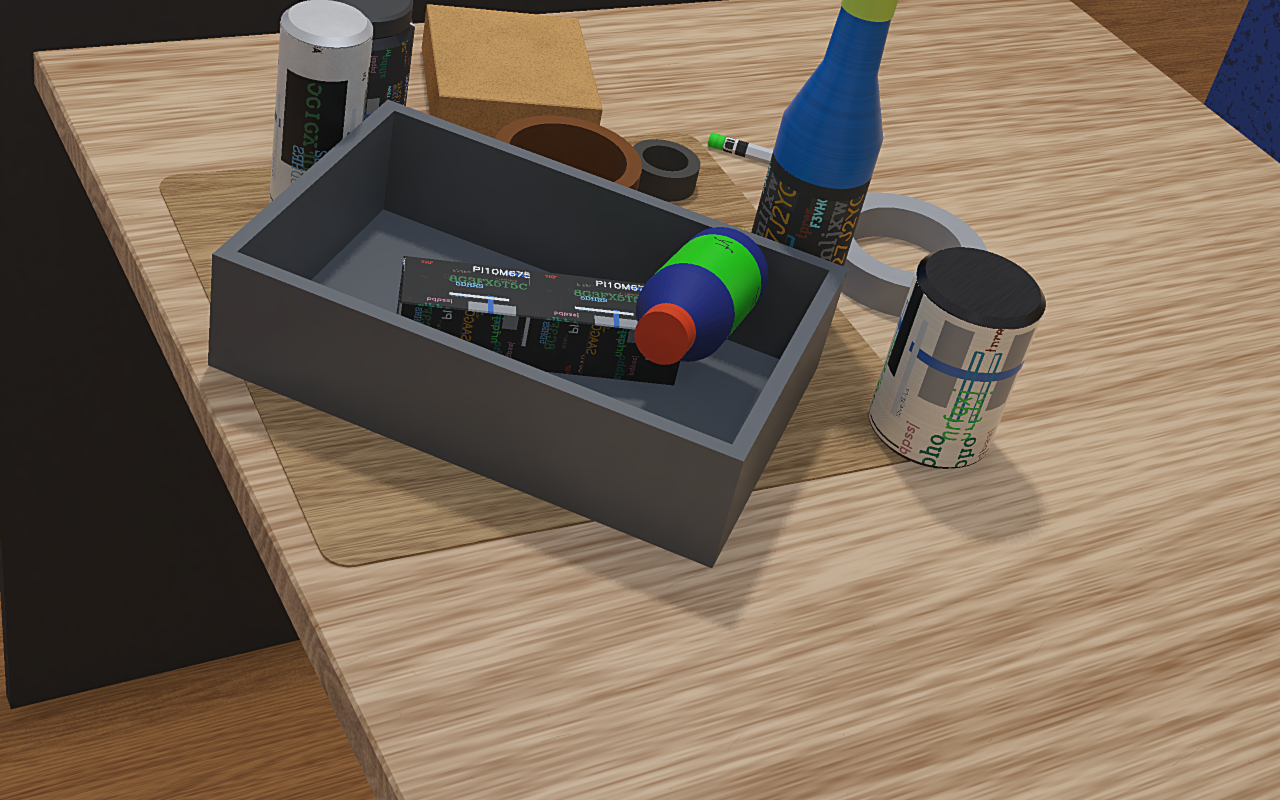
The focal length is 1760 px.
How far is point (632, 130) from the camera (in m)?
1.26
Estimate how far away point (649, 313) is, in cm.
92.7
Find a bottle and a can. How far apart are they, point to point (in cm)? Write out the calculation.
Bottle: at (829, 140), depth ≈ 99.8 cm
Can: at (955, 357), depth ≈ 96.6 cm
Offset across the image ≈ 14.0 cm
Depth offset = 99.8 − 96.6 = 3.2 cm
Total distance = √(offset across the image² + depth offset²) = √(14.0² + 3.2²) = 14.4 cm
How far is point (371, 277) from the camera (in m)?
1.06
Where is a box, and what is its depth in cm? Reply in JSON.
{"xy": [533, 317], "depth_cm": 99.1}
